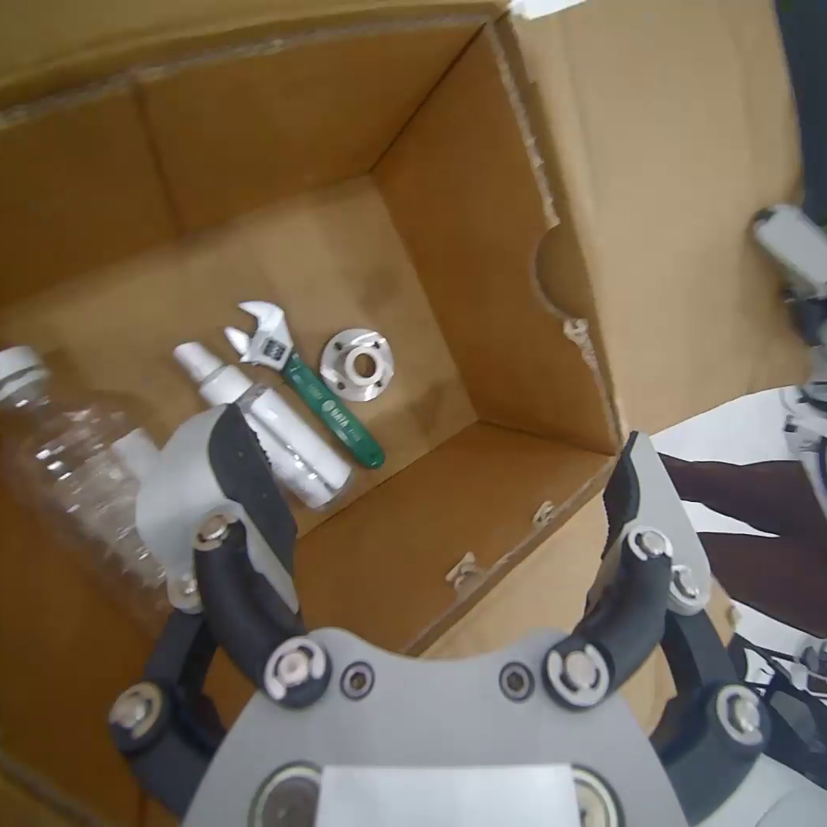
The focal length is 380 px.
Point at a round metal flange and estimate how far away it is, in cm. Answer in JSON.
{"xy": [355, 345], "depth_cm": 23.0}
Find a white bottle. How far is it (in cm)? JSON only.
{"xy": [302, 460], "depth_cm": 22.3}
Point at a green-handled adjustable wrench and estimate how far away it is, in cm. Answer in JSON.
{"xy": [271, 345], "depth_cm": 20.9}
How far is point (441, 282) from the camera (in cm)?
23.1
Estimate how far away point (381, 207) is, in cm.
22.6
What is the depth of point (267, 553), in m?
0.09
